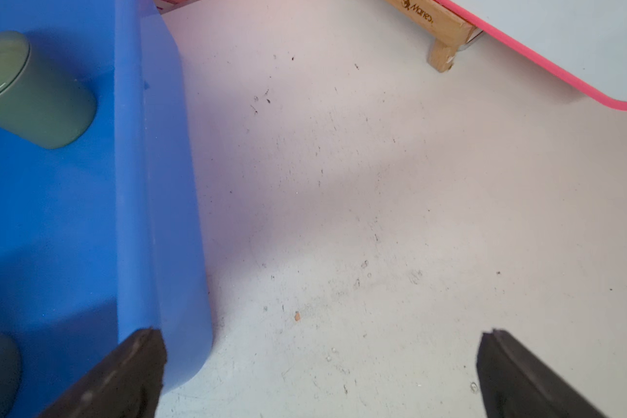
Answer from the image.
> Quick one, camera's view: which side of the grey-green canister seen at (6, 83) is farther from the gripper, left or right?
Left.
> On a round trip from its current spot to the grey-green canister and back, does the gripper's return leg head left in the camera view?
No.
